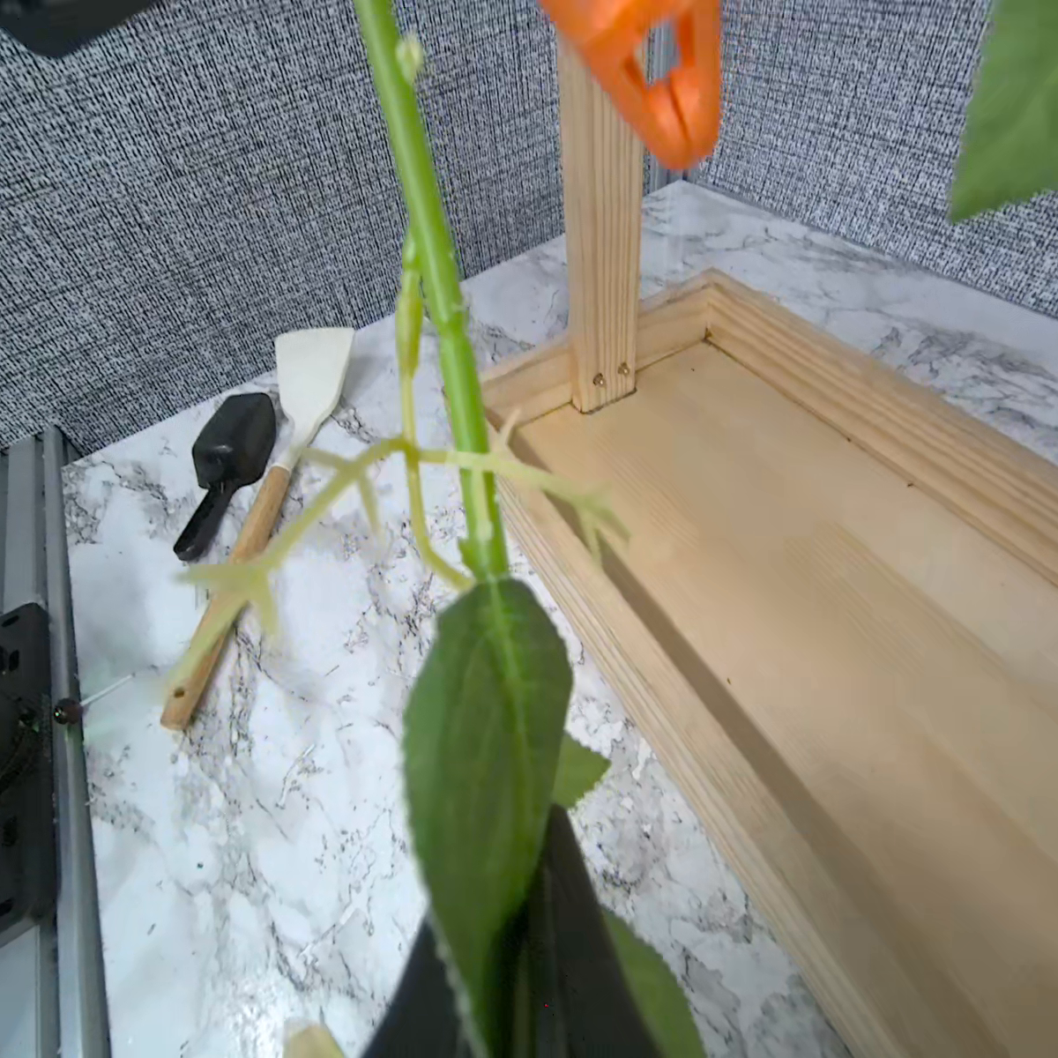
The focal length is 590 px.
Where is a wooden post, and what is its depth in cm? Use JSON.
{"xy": [602, 148], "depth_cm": 33.1}
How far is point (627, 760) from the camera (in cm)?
28.9
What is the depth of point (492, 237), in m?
0.662
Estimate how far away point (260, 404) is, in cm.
48.6
